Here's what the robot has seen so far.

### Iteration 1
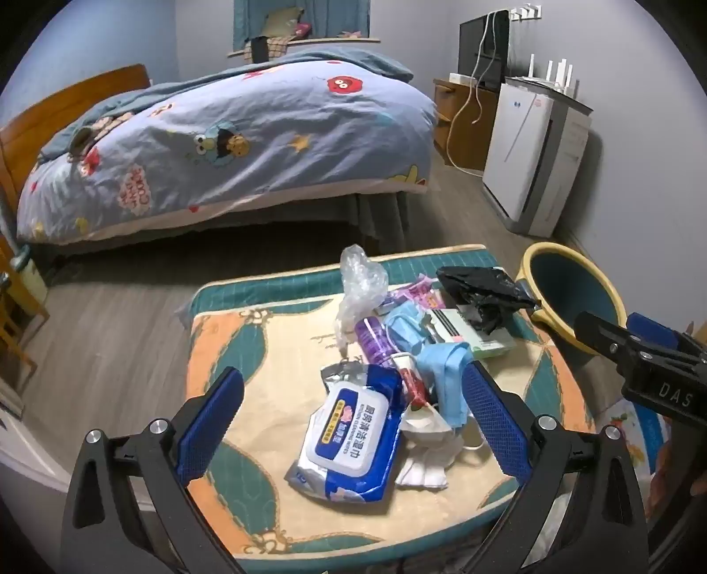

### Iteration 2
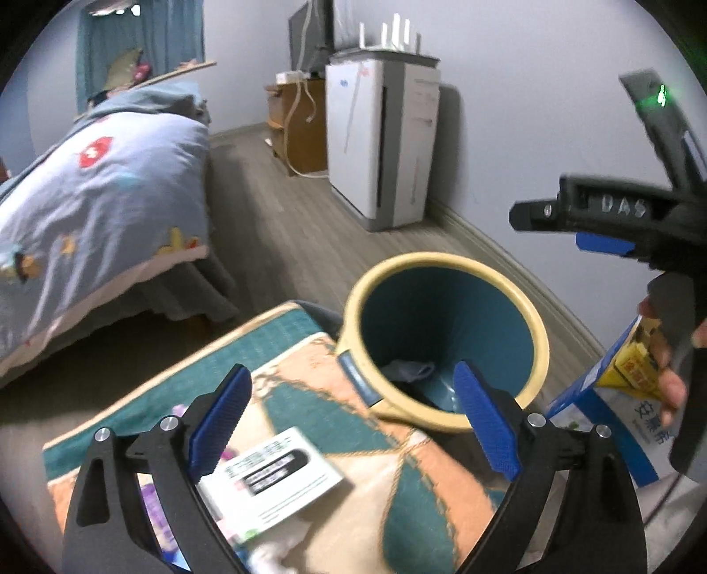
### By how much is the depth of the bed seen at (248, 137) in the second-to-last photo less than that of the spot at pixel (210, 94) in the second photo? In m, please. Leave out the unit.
1.367

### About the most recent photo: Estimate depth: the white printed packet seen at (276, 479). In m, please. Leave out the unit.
0.177

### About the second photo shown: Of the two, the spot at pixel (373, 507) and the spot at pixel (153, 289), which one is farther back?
spot at pixel (153, 289)

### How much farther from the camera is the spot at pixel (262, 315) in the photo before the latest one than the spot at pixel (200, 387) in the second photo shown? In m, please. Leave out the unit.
0.103

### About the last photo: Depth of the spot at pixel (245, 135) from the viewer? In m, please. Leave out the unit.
2.209

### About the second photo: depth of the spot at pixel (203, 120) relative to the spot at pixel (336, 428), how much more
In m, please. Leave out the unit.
0.471

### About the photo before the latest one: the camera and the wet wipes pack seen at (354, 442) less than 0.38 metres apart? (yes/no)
yes

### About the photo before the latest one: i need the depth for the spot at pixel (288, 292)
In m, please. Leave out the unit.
0.386

